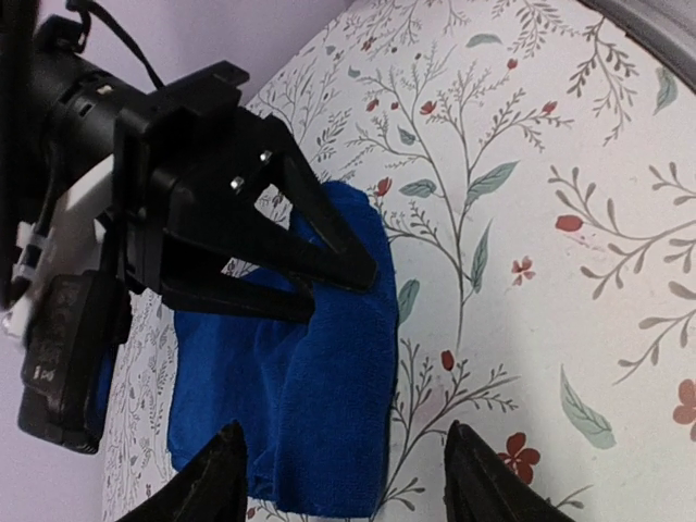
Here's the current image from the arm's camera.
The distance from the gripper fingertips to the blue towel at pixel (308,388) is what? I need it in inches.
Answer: 1.5
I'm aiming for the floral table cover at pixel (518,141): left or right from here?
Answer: right
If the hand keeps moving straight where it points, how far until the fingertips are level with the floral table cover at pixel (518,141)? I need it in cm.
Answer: 9.6
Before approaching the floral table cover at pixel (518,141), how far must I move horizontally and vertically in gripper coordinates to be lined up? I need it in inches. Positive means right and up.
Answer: (3.1, 2.7)
